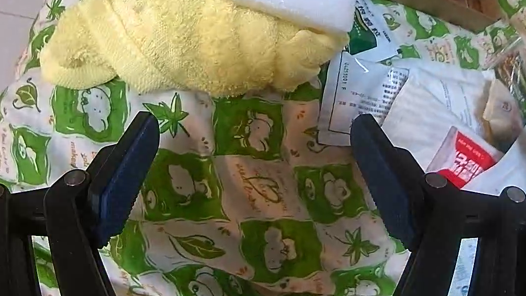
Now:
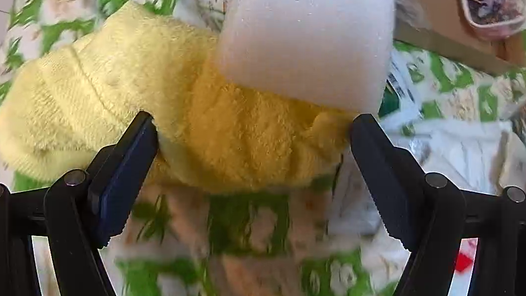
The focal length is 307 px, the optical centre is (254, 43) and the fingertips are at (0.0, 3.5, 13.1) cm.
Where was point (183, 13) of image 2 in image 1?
out of view
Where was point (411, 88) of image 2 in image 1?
[388, 31]
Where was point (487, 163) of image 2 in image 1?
[470, 103]
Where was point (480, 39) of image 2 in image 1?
out of view
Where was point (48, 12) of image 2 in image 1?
out of view
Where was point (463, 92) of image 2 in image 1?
[440, 40]
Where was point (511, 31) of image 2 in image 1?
out of view
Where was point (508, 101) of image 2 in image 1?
[490, 53]
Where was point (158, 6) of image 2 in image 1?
out of view
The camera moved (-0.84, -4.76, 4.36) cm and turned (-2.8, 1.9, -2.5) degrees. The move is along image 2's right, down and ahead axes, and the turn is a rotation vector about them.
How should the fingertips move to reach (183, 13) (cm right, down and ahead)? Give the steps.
Match in image 1: out of view, so can't triangulate
Depth: about 14.6 cm
Right of the camera = (x - centre x) * depth / focal length = (183 - 254) * 14.6 / 307 = -3.4 cm
Down from the camera = (y - centre y) * depth / focal length = (13 - 43) * 14.6 / 307 = -1.4 cm
From the fingertips = (right, down, depth) - fingertips = (-3.4, -1.4, 14.6) - (0.0, 3.5, 13.1) = (-3.4, -4.9, 1.5) cm
Would closing now pinch that exact spot? no
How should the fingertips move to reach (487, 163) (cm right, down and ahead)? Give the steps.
Match in image 1: (470, 103)
Lens distortion: too large to triangulate
Depth: about 17.8 cm
Right of the camera: about 18.5 cm
Down from the camera: about 9.6 cm
From the fingertips = (right, down, depth) - fingertips = (18.5, 9.6, 17.8) - (0.0, 3.5, 13.1) = (18.5, 6.1, 4.7) cm
Would closing now pinch that exact spot? no
